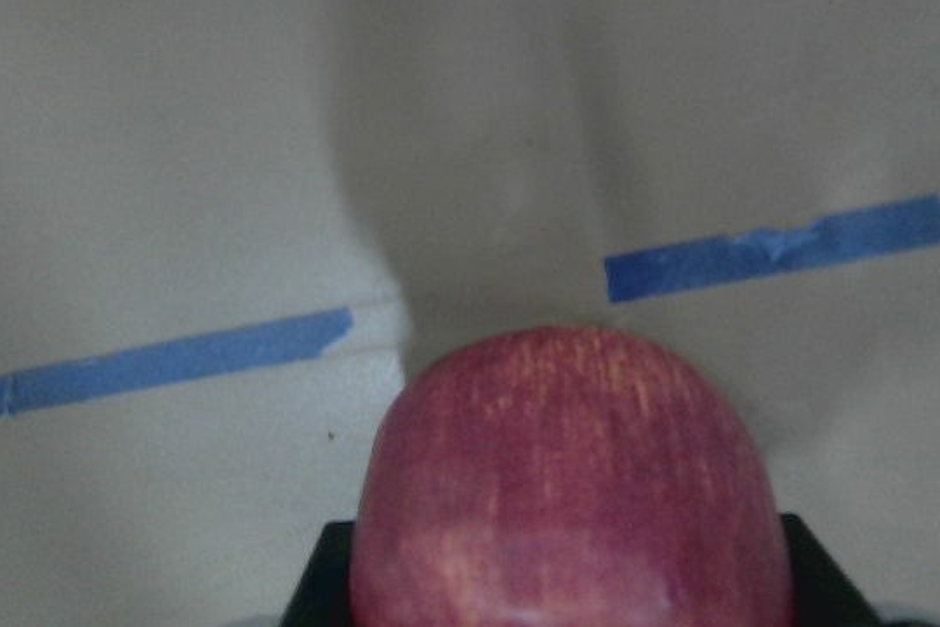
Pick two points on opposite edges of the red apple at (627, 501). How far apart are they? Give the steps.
Actual size ≈ 6.8 cm
Edges: (362, 501), (772, 501)
Size in the image = 772 − 362 = 410 px
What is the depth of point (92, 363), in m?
0.171
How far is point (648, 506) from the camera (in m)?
0.118
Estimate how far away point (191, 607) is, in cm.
20.1
